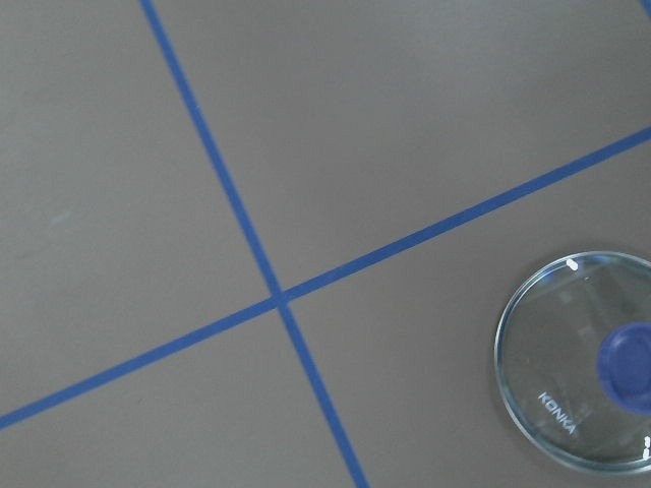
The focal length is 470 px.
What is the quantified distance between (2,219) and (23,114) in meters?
0.096

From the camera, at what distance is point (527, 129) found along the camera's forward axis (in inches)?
15.89

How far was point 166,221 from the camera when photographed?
1.327 feet

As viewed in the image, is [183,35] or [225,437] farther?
[183,35]

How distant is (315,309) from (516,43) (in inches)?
11.44

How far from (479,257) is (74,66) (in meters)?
0.394

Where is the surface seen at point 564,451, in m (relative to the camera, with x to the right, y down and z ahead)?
(0.185, 0.160, 0.366)

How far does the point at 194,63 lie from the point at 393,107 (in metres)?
0.180

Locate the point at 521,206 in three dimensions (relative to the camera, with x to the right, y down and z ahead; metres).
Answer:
(0.164, -0.033, 0.396)

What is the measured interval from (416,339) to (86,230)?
0.294 metres

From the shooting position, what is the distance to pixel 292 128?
41.0 cm

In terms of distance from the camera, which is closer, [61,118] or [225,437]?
[225,437]

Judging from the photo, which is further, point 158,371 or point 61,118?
point 61,118

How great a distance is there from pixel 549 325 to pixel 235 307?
0.256 m

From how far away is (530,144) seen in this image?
1.319ft

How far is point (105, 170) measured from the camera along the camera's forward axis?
1.350 ft

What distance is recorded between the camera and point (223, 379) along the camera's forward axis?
0.388 meters

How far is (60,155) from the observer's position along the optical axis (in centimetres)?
41.4

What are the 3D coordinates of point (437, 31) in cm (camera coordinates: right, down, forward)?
(9.9, -19.0, 41.7)

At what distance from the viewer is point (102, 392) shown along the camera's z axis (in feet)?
1.278

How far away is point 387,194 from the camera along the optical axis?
0.401m
